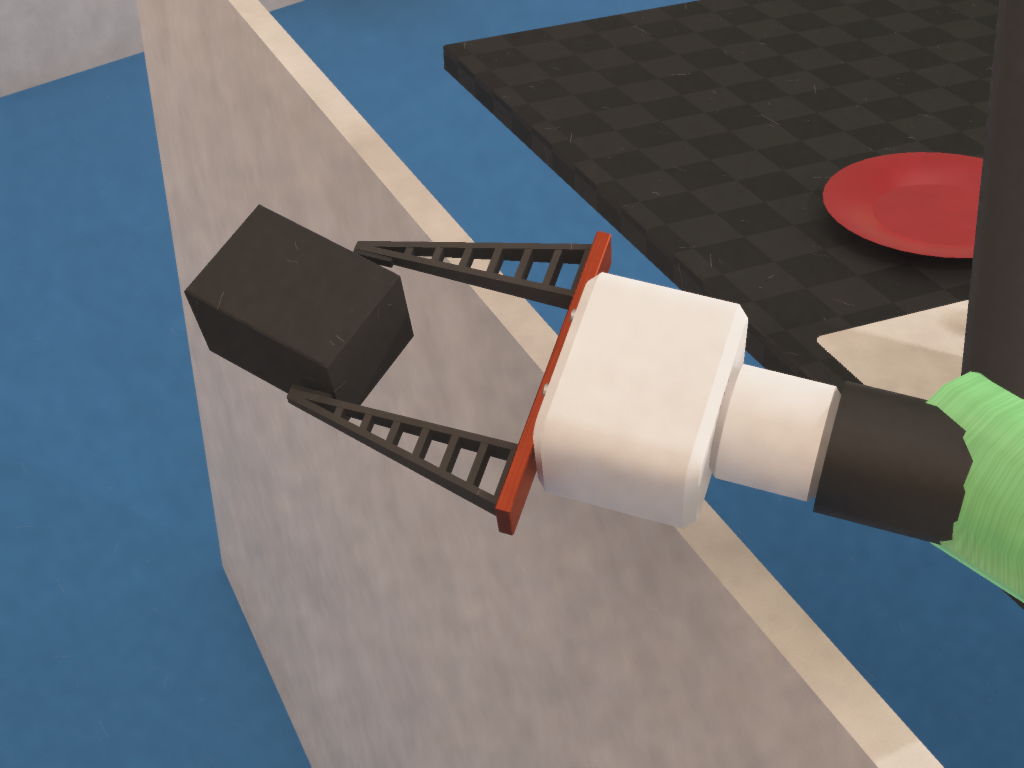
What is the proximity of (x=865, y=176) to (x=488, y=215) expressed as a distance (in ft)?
4.55

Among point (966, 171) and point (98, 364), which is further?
point (98, 364)

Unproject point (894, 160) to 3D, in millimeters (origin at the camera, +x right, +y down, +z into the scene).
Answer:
(339, -198, 1429)

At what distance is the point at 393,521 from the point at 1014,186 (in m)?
0.56

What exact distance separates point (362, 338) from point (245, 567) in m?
1.22

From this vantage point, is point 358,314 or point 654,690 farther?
point 654,690

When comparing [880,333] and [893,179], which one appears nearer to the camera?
[880,333]

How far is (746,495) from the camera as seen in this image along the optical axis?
2065 millimetres

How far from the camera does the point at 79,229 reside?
2.73m

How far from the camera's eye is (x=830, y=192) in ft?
4.51

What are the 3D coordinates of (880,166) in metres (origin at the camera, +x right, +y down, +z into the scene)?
(0.325, -0.192, 1.421)

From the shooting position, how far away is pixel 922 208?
1370 mm

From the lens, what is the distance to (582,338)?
0.60 metres

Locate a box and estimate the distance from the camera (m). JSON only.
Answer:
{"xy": [300, 309], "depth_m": 0.617}

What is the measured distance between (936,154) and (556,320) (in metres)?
1.06

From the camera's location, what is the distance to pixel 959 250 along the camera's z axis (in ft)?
4.23

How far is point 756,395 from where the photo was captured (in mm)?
585

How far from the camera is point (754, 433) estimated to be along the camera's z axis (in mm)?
581
